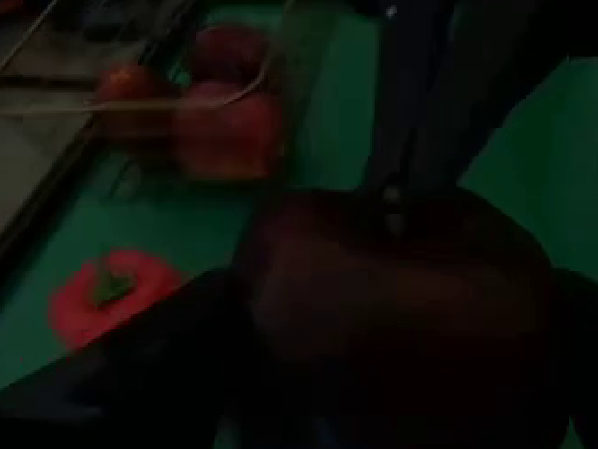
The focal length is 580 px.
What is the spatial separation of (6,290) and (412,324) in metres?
0.453

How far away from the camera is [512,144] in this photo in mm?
411

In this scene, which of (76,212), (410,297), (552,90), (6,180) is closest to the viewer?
(410,297)

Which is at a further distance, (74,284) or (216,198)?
(216,198)

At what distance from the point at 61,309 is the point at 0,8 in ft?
10.124

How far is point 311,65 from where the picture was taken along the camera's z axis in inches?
21.07

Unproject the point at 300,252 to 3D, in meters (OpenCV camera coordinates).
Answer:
(0.000, 0.004, 0.092)

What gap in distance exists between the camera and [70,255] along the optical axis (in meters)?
0.469

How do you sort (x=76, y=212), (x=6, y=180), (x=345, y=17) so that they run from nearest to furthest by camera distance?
1. (x=76, y=212)
2. (x=345, y=17)
3. (x=6, y=180)

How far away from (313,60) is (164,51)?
174 millimetres

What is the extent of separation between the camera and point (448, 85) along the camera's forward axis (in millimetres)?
92

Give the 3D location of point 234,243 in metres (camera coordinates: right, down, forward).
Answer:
(-0.046, 0.013, 0.430)

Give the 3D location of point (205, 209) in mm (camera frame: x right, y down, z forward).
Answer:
(-72, -12, 460)

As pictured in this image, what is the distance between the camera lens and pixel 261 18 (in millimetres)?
612

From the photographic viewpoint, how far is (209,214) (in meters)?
0.455

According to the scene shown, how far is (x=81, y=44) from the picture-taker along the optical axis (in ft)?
8.414

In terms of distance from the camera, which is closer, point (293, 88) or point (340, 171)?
point (340, 171)

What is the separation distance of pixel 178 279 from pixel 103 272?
4.4 centimetres

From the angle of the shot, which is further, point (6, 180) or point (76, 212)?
point (6, 180)

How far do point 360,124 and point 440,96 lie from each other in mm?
383

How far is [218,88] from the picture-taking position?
0.442m

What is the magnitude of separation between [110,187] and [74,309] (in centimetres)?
20.0

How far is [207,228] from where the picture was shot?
44.6cm
